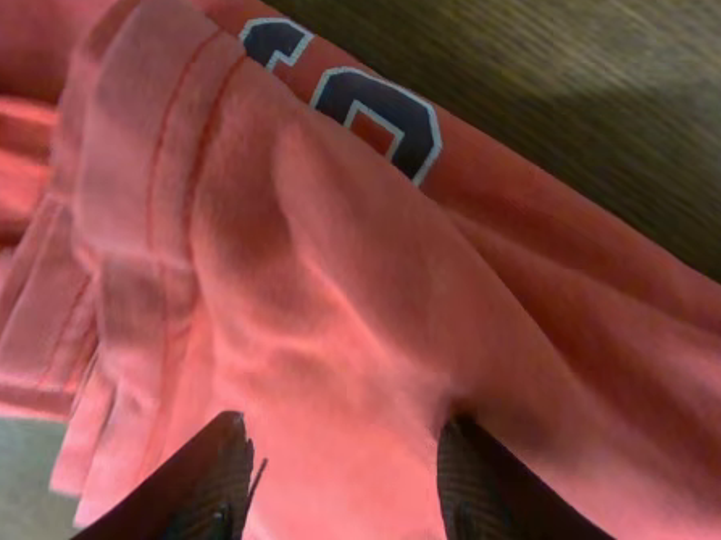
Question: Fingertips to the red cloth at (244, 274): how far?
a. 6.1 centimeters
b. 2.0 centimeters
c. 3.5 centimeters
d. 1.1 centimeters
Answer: c

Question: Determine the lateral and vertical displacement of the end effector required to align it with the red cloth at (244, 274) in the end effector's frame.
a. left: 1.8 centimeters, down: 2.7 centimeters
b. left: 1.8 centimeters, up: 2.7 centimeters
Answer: b

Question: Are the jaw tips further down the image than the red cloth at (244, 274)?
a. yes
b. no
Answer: a

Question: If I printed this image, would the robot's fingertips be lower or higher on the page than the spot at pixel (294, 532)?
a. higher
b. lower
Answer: a

